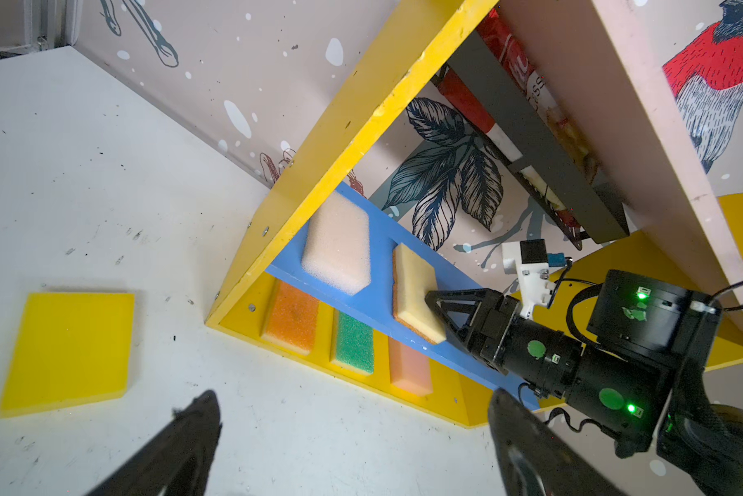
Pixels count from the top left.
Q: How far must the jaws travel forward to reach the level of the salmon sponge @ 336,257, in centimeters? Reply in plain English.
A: The gripper's remaining advance to be level with the salmon sponge @ 336,257 is 18.3 cm.
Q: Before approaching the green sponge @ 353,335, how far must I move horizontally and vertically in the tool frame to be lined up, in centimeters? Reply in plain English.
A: The in-plane displacement from the gripper axis to the green sponge @ 353,335 amounts to 0.4 cm right and 22.4 cm down.
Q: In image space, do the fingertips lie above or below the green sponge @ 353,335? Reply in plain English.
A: The fingertips appear below the green sponge @ 353,335 in the shot.
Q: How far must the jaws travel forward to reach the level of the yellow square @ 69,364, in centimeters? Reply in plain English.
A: The gripper's remaining advance to be level with the yellow square @ 69,364 is 10.4 cm.
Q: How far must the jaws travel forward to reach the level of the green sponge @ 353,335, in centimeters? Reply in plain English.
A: The gripper's remaining advance to be level with the green sponge @ 353,335 is 26.2 cm.
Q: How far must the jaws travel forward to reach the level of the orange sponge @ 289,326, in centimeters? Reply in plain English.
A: The gripper's remaining advance to be level with the orange sponge @ 289,326 is 22.0 cm.
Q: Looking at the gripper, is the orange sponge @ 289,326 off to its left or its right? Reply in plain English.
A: Relative to the gripper, the orange sponge @ 289,326 is on the left.
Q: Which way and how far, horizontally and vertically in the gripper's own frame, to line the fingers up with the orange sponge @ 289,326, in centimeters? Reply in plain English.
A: To line the gripper up with the orange sponge @ 289,326 in its own frame, it should move 7.9 cm left and 16.8 cm down.
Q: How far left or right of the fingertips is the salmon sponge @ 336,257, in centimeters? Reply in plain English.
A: Lining my fingers up with the salmon sponge @ 336,257 takes a sideways move of 1.3 cm left.
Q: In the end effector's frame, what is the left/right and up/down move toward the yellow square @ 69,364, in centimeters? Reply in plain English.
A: To line the gripper up with the yellow square @ 69,364 in its own frame, it should move 23.1 cm left and 9.9 cm down.
